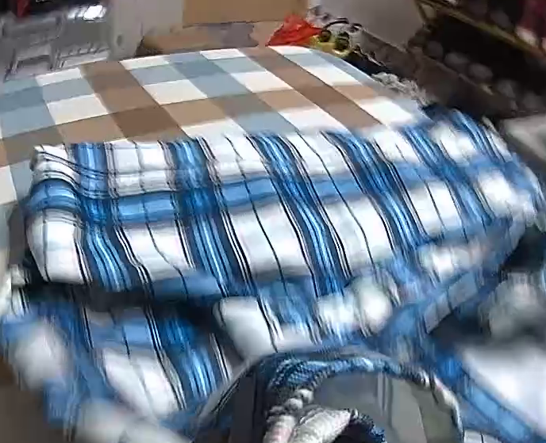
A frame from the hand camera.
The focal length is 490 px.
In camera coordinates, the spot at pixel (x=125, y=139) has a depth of 49.4 centimetres.
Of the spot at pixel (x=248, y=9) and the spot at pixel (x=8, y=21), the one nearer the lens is the spot at pixel (x=8, y=21).
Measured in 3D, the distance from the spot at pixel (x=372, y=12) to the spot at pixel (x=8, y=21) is 147.3 centimetres.
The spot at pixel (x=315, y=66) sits 74.9 centimetres from the camera.
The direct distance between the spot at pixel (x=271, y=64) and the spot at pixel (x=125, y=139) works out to 31.6 centimetres.
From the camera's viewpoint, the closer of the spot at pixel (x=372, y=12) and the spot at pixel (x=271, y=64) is the spot at pixel (x=271, y=64).
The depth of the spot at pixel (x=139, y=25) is 148.9 centimetres.
